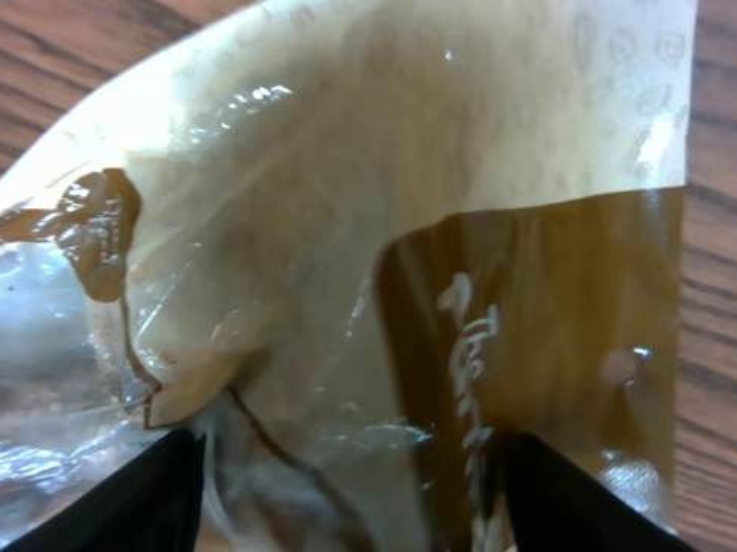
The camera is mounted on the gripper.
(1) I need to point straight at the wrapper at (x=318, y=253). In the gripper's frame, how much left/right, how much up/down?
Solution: 0.3 in to the left, 1.4 in up.
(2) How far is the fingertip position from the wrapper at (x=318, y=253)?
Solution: 1.6 in.
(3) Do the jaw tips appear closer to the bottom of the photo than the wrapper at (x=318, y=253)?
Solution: Yes.
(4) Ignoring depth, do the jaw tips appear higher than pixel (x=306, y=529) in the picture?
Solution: Yes.
